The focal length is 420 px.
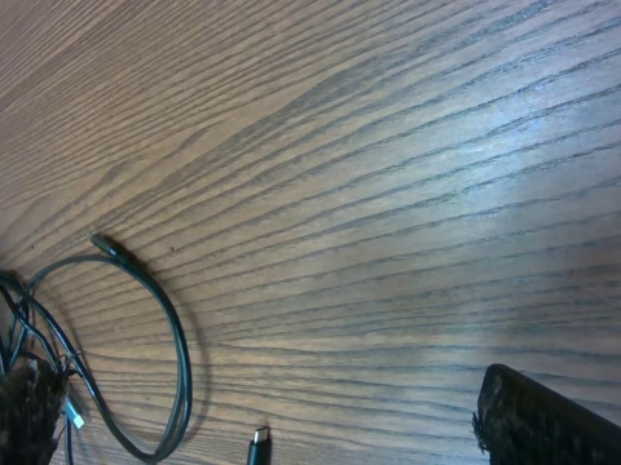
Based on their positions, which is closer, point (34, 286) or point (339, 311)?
point (339, 311)

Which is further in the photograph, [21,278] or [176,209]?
[21,278]

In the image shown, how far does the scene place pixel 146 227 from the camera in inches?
10.07

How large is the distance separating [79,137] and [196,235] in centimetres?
12.5

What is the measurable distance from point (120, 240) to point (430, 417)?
209 mm

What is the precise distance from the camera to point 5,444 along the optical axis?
69 millimetres

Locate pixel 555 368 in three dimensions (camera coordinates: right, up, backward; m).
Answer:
(0.090, -0.050, -0.162)

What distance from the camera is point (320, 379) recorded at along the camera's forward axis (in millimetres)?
208

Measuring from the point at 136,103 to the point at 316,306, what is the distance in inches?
6.54

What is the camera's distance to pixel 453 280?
17.6 centimetres

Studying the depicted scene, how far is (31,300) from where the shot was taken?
12.52 inches

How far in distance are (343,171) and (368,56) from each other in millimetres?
50

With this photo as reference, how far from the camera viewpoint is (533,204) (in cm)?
16.1

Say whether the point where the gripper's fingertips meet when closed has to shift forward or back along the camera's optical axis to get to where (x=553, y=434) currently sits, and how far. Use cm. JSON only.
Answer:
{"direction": "back", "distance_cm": 2.0}

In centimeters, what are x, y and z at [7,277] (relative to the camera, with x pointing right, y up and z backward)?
(-25.9, -3.8, -33.7)

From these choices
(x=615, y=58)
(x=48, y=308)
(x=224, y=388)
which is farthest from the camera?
(x=48, y=308)

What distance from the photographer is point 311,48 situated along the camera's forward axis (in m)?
0.195

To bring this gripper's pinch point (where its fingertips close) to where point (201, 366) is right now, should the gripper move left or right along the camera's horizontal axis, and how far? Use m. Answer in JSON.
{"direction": "left", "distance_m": 0.057}

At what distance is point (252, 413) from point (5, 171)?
287mm

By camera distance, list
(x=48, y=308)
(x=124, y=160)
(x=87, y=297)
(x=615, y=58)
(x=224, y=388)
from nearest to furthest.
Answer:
(x=615, y=58), (x=224, y=388), (x=124, y=160), (x=87, y=297), (x=48, y=308)

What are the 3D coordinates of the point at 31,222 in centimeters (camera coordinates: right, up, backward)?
(-22.3, 0.8, -31.8)

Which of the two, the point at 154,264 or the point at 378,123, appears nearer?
the point at 378,123

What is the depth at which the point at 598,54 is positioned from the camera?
148 millimetres

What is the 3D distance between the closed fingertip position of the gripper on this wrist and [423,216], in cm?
10.8

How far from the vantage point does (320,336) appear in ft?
0.676

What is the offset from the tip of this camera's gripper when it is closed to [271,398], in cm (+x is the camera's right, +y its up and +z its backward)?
(-1.4, -5.4, -12.8)

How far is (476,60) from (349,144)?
5.9 cm
